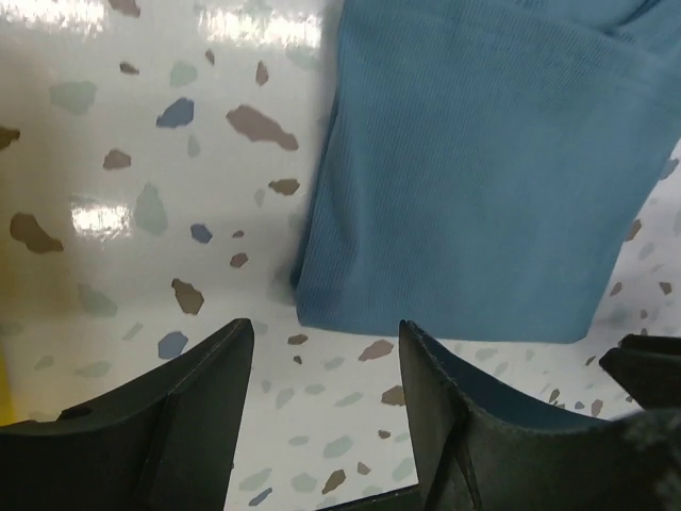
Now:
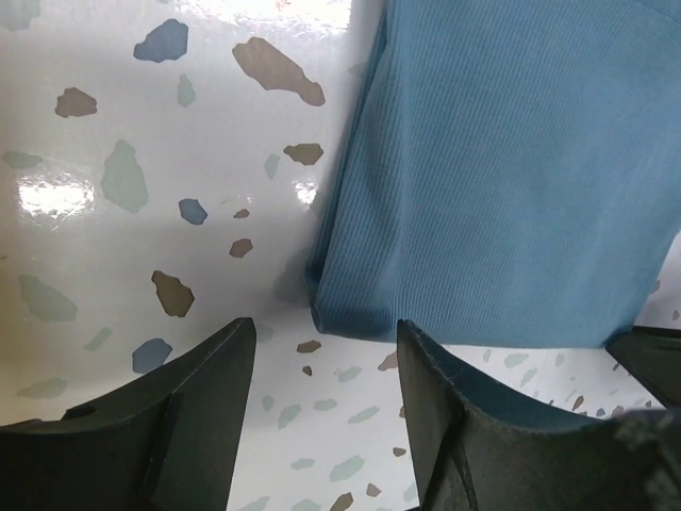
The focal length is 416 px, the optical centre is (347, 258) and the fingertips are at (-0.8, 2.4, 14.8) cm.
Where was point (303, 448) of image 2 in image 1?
[298, 427]
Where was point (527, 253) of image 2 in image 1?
[475, 260]
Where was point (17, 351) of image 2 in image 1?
[74, 340]
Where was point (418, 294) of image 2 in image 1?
[382, 295]
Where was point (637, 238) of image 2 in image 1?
[588, 246]
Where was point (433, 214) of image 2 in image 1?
[389, 230]
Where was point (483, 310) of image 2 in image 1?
[443, 308]
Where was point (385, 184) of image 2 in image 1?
[344, 208]
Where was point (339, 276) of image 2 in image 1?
[313, 281]
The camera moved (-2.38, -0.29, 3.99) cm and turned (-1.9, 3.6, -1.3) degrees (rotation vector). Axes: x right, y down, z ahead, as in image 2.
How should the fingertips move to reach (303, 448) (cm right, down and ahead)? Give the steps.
Match in image 1: (298, 427)
Lens distortion: small
With the camera's turn undone = (298, 427) rotated by (1.9, -3.6, 1.3) degrees = (268, 411)
Shift in y = 411 − 448 = -37 px
Pixels from centre = 411 − 258 = 153 px
Depth = (focal length × move down − pixels from centre × move ahead) / shift = (416 × (-0.29) − 153 × 3.99) / (-37) = (-120.64 − 610.47) / (-37) = -731.11 / (-37) = 19.8 cm
Right of the camera = (x − centre x) × depth / focal length = (303 − 347) × 19.8 / 416 = -2.1 cm
Down from the camera = (y − centre y) × depth / focal length = (448 − 258) × 19.8 / 416 = 9.0 cm
From the fingertips = (right, down, depth) − fingertips = (-2.1, 9.0, 19.8) − (-0.8, 2.4, 14.8) = (-1.3, 6.6, 5.0) cm
Between the fingers? no
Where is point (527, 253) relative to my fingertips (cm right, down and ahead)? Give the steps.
Match in image 1: (475, 260)
Lens distortion: small
With the camera's turn undone = (475, 260) rotated by (1.9, -3.6, 1.3) degrees = (447, 249)
Shift in x = 447 − 527 = -80 px
Pixels from centre = 447 − 347 = 100 px
Depth = (focal length × move right − pixels from centre × move ahead) / shift = (416 × (-2.38) − 100 × 3.99) / (-80) = (-990.08 − 399) / (-80) = -1389.08 / (-80) = 17.4 cm
Right of the camera = (x − centre x) × depth / focal length = (527 − 347) × 17.4 / 416 = 7.5 cm
Down from the camera = (y − centre y) × depth / focal length = (253 − 258) × 17.4 / 416 = -0.2 cm
From the fingertips = (right, down, depth) − fingertips = (7.5, -0.2, 17.4) − (-0.8, 2.4, 14.8) = (8.3, -2.6, 2.6) cm
Between the fingers? no
